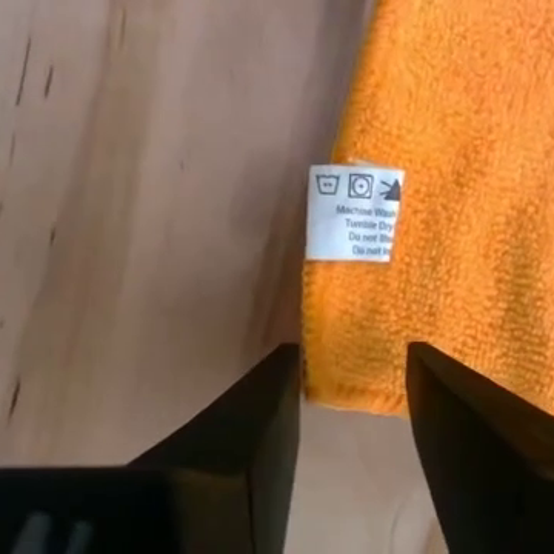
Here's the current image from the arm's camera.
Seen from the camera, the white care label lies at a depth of 10.2 cm.
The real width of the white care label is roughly 1.9 cm.
